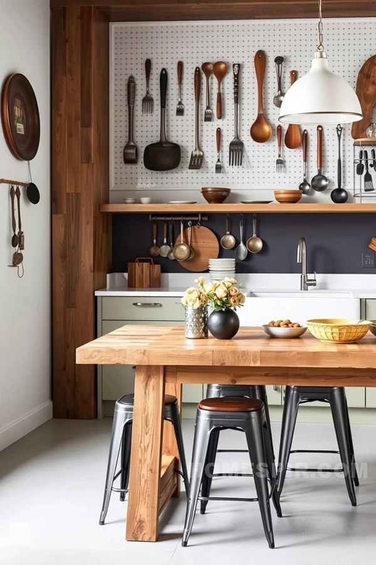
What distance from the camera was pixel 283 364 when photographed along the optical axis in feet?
9.08

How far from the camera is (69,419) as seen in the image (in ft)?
16.9

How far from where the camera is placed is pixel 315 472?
392 centimetres

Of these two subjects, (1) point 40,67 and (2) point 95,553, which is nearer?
(2) point 95,553

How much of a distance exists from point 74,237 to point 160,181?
0.91 meters

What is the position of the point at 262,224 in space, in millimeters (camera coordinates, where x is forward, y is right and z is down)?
(5570, 585, -453)

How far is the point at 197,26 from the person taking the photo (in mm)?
5504

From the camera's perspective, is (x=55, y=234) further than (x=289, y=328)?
Yes

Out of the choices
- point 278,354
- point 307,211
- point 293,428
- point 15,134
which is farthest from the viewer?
point 307,211

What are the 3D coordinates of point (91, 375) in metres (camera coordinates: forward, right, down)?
(5.14, -0.69, 0.67)

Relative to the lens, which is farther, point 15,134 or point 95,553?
point 15,134

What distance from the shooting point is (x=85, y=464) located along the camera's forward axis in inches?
159

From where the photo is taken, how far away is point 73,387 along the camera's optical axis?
5.15m

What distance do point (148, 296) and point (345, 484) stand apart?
6.54ft

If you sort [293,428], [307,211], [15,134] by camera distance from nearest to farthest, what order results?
[293,428] → [15,134] → [307,211]

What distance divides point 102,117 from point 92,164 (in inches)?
19.3

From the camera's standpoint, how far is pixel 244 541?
2.98 m

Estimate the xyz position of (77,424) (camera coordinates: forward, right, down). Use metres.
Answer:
(4.98, -0.77, 0.99)

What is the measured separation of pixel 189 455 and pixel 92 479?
2.21 ft

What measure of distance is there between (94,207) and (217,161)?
107 centimetres

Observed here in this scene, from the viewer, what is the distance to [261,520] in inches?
127

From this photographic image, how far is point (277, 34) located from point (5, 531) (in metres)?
4.06

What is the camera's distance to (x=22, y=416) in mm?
4656
